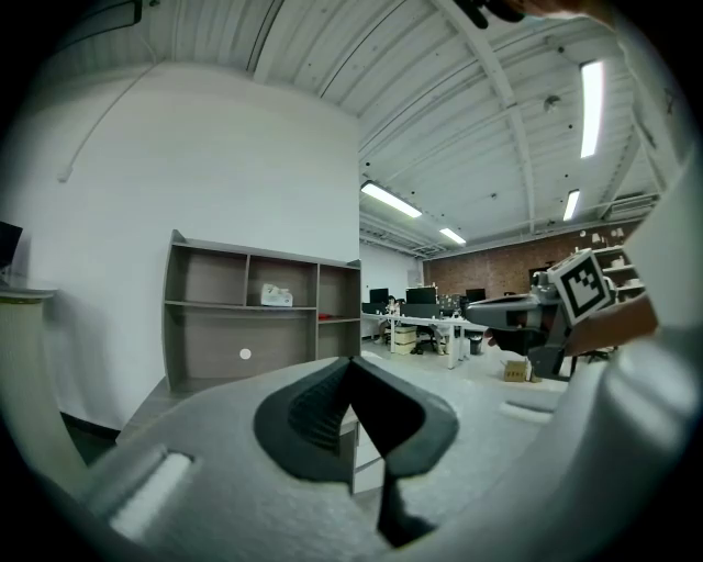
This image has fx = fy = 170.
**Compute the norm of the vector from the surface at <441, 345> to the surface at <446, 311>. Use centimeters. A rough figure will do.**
Somewhere around 101 cm.

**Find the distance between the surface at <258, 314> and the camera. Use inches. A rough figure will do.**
About 27 in.

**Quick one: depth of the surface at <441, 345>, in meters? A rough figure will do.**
3.04 m.

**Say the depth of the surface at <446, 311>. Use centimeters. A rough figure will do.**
Estimated at 252 cm.

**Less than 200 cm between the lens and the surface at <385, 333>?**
no

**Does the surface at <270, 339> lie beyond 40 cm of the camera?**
yes

